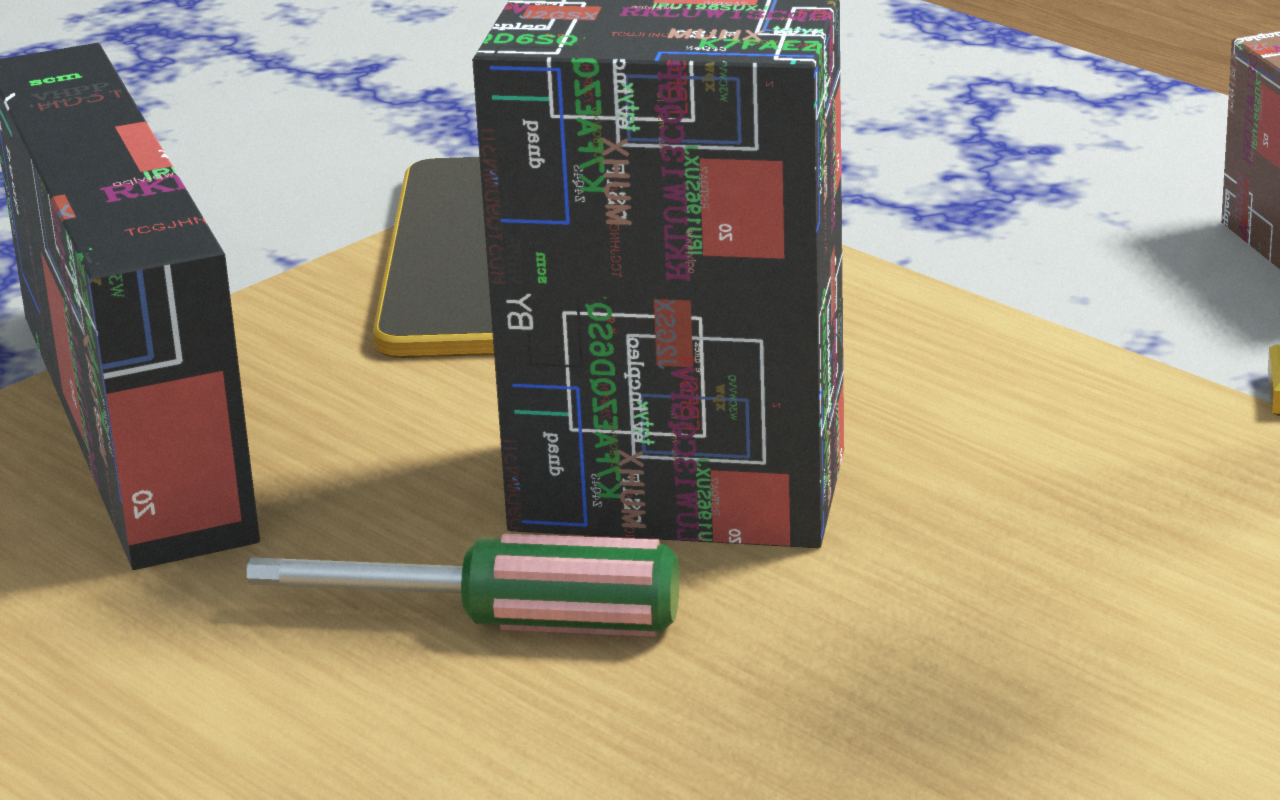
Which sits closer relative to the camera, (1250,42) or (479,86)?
(479,86)

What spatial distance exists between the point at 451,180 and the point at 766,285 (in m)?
0.294

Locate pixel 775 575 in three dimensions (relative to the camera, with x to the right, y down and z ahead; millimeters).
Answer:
(39, 51, 834)

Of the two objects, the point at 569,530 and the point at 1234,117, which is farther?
the point at 1234,117

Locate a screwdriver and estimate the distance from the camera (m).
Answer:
(521, 582), 0.799 m

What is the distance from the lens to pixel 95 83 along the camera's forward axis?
3.075 ft

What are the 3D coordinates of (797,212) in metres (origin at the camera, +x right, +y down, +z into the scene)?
(0.044, -0.052, 0.796)

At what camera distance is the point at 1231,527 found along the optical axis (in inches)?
33.36

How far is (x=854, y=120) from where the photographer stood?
113.5 centimetres

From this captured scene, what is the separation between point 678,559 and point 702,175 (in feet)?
0.393

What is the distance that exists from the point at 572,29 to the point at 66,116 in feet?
0.641

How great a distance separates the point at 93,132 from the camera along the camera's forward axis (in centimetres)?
90.0

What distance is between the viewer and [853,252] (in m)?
1.026

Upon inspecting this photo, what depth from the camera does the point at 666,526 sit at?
851 mm

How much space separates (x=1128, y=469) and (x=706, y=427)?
5.48 inches

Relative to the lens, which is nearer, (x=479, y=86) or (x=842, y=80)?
(x=479, y=86)

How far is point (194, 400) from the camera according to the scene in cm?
83.4

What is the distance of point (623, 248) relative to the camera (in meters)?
0.811
